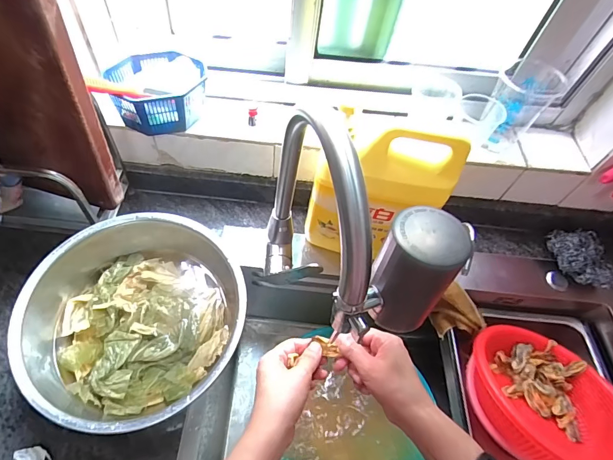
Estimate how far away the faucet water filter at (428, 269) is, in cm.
32.3
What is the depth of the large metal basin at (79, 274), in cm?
51.5
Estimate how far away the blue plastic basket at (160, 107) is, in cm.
58.9
